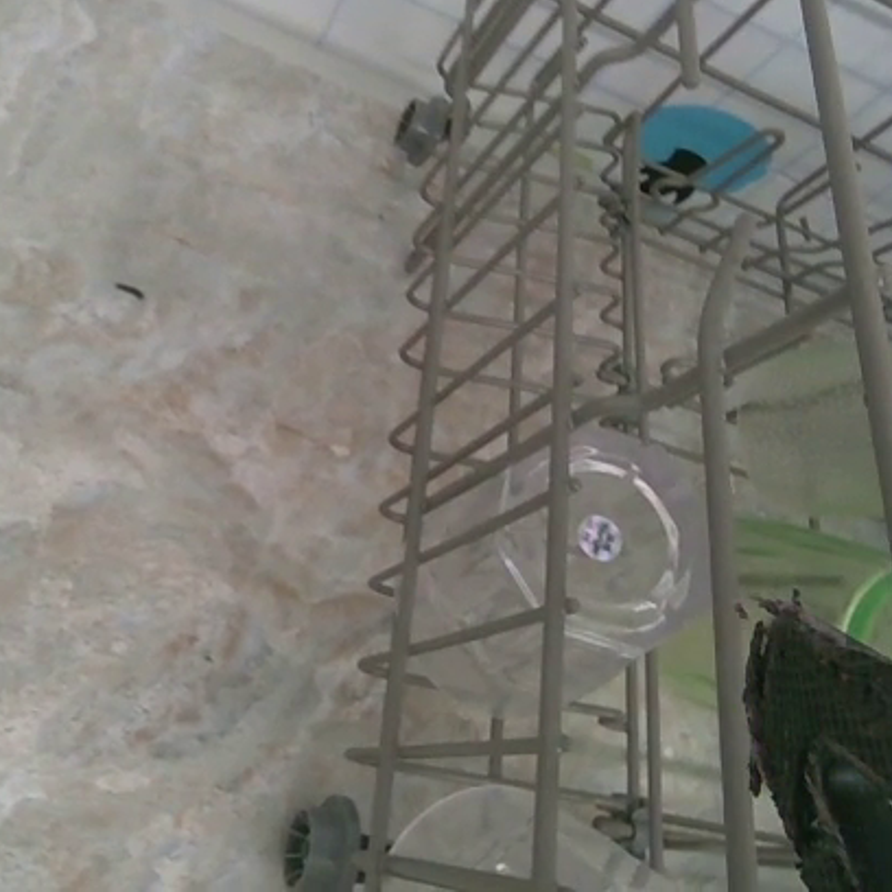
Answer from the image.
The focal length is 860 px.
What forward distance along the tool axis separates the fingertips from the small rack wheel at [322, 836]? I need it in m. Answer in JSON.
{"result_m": 0.106}

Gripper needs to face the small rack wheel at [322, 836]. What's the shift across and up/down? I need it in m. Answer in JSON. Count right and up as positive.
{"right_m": -0.003, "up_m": -0.187}

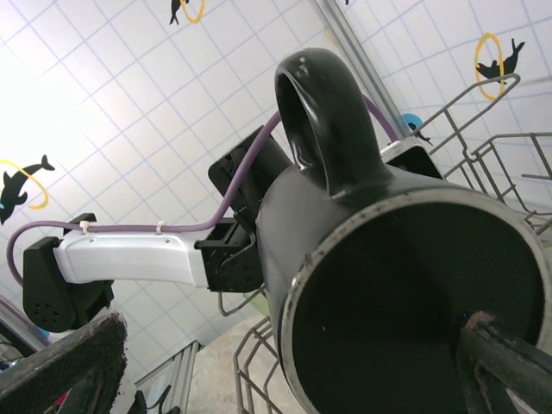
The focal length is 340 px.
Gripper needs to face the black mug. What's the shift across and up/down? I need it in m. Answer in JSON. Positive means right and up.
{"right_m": 0.022, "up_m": 0.026}

